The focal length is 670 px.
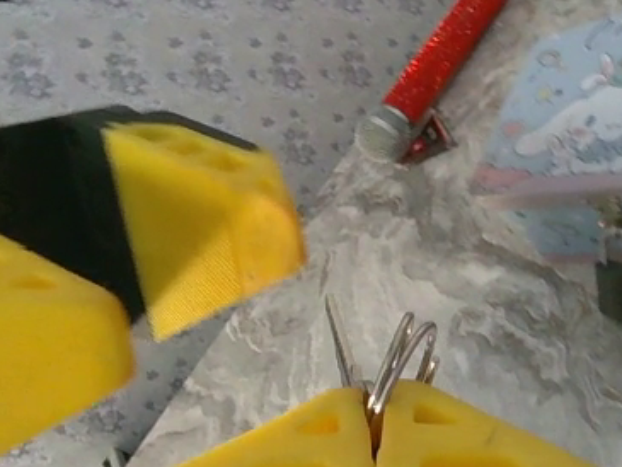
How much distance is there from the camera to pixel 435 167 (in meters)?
0.57

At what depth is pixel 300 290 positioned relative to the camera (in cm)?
62.6

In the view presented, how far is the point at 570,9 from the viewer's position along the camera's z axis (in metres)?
0.55

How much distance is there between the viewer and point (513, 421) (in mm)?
365

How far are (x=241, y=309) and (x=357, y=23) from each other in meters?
0.35

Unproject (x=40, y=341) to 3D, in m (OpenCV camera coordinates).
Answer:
(-0.039, 0.015, 0.101)

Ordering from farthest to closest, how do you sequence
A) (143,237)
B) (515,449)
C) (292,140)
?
(292,140) → (143,237) → (515,449)

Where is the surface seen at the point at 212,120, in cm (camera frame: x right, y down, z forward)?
(-10.4, -12.2, 71.3)

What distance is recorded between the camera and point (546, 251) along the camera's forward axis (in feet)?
1.31

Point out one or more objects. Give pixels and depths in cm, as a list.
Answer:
- red tube [442, 65]: 61.9 cm

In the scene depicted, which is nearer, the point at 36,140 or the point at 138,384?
the point at 36,140

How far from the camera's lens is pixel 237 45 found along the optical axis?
71.0cm

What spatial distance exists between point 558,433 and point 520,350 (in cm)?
6.0

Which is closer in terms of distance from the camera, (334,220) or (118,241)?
(118,241)

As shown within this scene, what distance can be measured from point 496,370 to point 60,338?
333 mm

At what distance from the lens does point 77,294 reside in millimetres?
104

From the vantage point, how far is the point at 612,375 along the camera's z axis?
332mm

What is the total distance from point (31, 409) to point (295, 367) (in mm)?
464
